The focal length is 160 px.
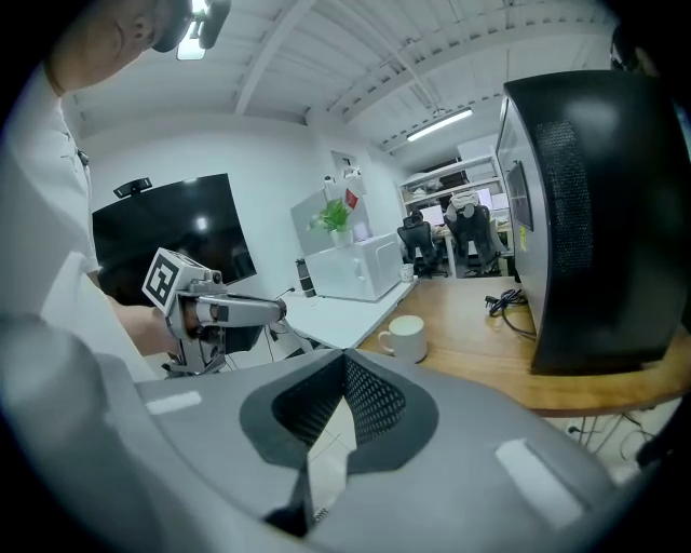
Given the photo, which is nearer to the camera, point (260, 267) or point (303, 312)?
point (303, 312)

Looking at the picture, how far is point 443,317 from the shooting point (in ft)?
1.575

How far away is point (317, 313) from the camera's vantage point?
753 millimetres

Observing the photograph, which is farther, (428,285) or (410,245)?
(410,245)

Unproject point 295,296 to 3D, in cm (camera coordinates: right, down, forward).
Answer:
(-37.0, 16.5, 114.4)

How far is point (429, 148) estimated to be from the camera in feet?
9.635

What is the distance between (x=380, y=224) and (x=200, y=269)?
8.272 feet

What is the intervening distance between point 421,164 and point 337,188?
3554 millimetres

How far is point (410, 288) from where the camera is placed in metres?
0.756

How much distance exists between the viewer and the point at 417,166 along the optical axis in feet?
11.577

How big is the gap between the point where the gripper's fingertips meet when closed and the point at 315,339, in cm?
50.3

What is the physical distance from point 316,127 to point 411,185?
2.328 m

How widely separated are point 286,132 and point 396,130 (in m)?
2.339

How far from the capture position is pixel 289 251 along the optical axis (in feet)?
4.959

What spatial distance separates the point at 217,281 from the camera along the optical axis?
210mm

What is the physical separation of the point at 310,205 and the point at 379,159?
2344 millimetres

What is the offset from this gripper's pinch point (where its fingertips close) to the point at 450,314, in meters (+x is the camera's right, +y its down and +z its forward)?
(0.351, 0.083, 0.370)

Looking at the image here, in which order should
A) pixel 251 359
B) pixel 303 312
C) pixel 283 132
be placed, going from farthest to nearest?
pixel 283 132 > pixel 251 359 > pixel 303 312

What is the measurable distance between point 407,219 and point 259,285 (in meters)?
2.155

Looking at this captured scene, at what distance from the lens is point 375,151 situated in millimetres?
2693

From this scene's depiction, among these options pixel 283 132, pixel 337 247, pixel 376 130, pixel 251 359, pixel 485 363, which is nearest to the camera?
pixel 485 363

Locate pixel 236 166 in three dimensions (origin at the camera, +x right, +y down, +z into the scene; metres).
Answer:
(-0.991, -0.969, 1.158)

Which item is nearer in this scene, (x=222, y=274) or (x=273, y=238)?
(x=222, y=274)

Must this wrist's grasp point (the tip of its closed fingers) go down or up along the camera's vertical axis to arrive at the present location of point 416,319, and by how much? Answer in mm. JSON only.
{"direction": "down", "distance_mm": 59}

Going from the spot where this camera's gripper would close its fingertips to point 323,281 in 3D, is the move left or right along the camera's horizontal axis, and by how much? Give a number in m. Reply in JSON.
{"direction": "left", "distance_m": 0.120}

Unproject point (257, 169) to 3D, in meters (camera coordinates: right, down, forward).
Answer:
(-0.851, -1.004, 1.292)

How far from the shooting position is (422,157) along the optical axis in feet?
10.297
